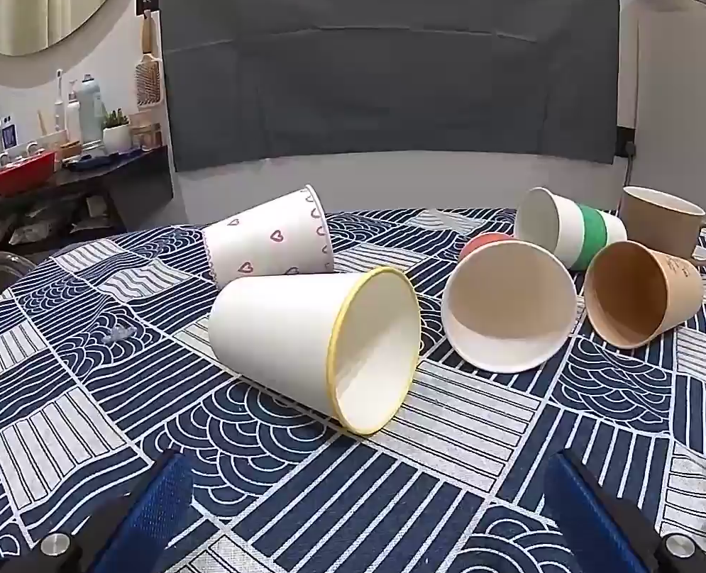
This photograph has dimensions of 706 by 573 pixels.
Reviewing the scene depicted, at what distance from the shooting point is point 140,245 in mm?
472

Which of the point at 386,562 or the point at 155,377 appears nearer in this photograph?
the point at 386,562

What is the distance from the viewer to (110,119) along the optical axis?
35.70 inches

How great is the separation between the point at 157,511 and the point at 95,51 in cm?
116.7

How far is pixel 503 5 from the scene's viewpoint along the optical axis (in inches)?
34.40

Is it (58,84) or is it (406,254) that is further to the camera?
(58,84)

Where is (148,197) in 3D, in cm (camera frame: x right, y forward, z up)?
(-45.1, 88.4, 20.6)

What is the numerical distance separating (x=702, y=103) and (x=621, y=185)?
0.393 m

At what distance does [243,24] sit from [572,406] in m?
1.018

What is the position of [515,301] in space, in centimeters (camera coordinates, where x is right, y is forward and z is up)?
(9.2, 23.7, -0.7)

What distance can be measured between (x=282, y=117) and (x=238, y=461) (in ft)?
3.045

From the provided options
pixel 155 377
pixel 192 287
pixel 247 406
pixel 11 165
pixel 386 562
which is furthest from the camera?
pixel 11 165

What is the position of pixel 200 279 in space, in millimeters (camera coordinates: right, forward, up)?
(-134, 370, 8)

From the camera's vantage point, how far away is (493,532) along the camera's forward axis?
142mm

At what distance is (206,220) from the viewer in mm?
1064

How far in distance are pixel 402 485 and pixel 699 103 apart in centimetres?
112.5

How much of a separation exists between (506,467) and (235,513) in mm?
118

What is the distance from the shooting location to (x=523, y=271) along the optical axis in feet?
0.734

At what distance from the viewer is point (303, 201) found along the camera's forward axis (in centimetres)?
32.7

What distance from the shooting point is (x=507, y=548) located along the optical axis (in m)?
0.134

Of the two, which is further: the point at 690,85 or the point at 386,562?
the point at 690,85

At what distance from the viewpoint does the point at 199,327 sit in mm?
292

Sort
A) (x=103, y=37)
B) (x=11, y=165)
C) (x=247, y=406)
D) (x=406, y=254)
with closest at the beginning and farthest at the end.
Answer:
1. (x=247, y=406)
2. (x=406, y=254)
3. (x=11, y=165)
4. (x=103, y=37)
